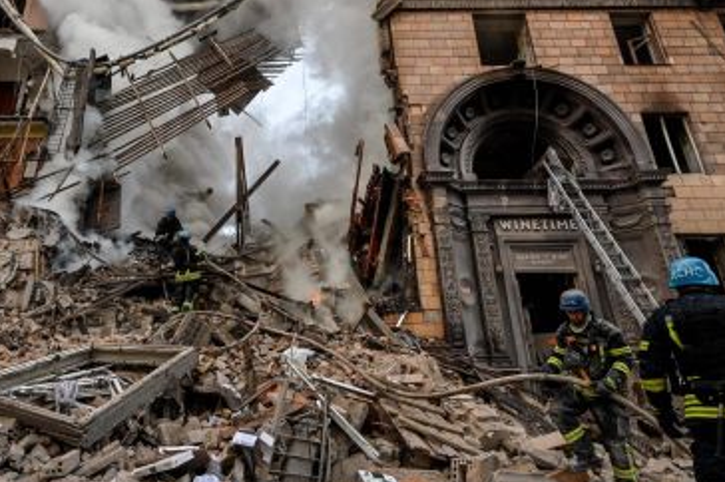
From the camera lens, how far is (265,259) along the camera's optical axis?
12.3 m

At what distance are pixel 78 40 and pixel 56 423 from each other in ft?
45.8

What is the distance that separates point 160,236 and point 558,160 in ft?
29.5

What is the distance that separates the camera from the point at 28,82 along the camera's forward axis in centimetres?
1410

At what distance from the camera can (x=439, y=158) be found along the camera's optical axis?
36.7 feet

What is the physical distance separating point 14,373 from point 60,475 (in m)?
2.06

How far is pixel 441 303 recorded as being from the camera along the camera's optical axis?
10444mm

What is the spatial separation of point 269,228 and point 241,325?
534cm

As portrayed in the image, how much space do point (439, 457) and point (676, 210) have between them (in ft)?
29.6

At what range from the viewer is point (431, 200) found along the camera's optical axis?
1089cm

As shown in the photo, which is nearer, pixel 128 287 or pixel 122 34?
pixel 128 287

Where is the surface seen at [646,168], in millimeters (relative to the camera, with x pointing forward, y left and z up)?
(11715, -5816, 1668)

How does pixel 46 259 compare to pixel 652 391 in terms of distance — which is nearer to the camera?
pixel 652 391

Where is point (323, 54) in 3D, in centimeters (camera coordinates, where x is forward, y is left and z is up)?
(1375, 121, 542)

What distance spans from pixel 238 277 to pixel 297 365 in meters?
3.83

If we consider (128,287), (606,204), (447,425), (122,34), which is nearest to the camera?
(447,425)

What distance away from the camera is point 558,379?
5.42 m

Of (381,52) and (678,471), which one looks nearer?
(678,471)

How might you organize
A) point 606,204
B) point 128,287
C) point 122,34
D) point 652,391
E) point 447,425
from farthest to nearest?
point 122,34 > point 606,204 > point 128,287 > point 447,425 > point 652,391

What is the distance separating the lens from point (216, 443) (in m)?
5.09

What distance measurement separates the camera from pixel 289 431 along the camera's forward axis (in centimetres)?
539

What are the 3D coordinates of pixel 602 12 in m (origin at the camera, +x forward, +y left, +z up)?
(13.05, -5.79, 5.79)

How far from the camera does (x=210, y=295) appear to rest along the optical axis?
388 inches
